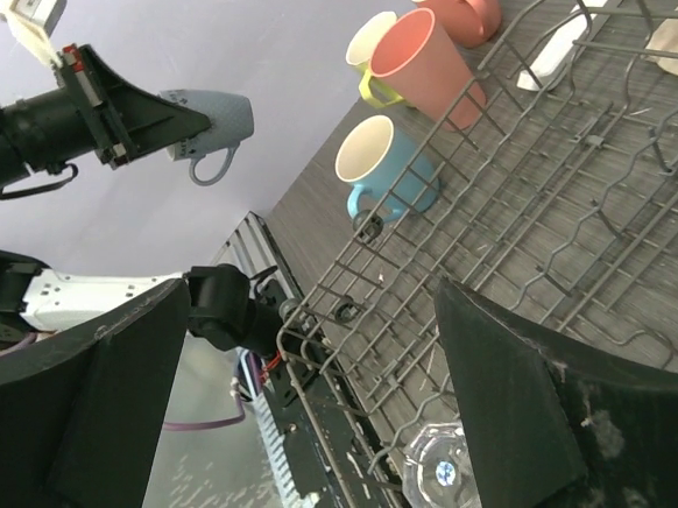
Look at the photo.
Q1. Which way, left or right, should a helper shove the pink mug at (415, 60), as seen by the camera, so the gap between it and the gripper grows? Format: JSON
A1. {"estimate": "right"}

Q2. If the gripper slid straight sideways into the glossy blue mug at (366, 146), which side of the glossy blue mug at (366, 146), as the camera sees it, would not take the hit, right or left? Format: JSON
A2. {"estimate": "right"}

